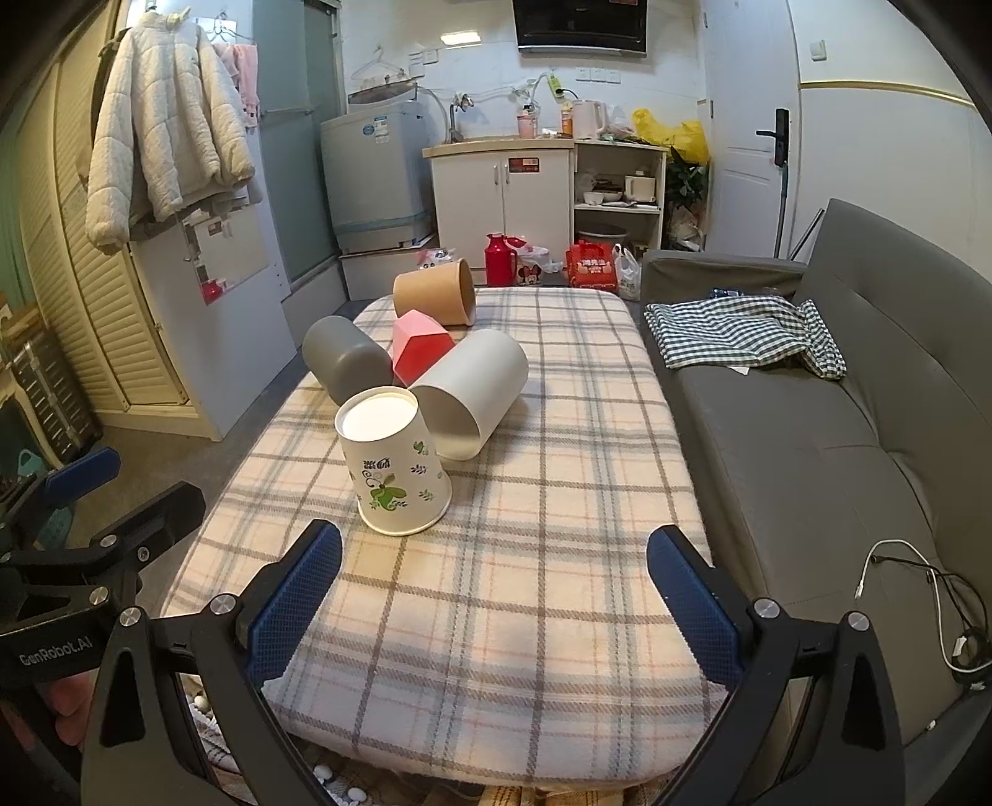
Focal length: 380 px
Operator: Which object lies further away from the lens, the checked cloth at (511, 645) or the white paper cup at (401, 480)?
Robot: white paper cup
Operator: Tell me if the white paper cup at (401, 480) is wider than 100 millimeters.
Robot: No
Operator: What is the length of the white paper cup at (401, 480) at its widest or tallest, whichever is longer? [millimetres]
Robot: 100
